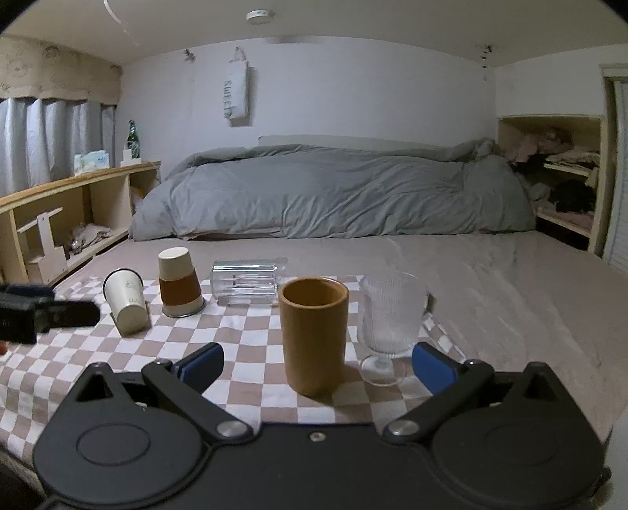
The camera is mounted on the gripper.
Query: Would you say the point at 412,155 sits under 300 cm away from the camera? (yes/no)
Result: yes
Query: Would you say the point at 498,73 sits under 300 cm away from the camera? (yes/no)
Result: yes
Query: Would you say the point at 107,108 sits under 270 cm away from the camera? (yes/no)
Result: yes
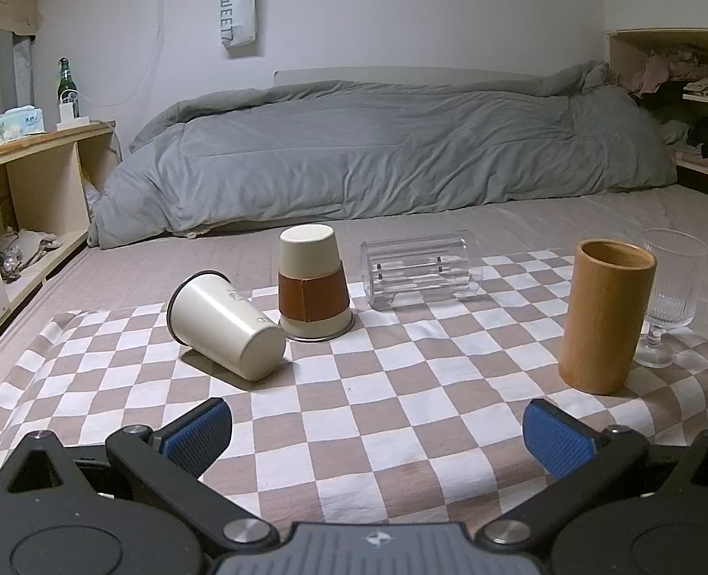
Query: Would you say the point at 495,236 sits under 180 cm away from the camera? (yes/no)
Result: yes
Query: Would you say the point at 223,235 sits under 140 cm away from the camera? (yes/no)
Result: yes
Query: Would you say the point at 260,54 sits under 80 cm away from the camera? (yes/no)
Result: no
